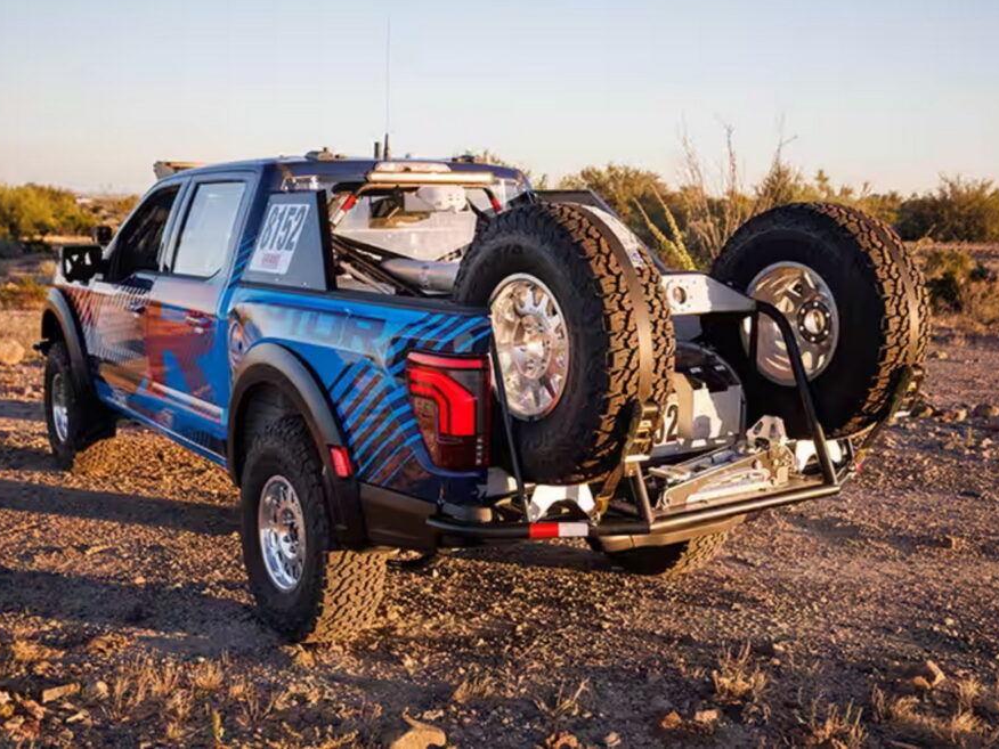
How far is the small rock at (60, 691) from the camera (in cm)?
392.4
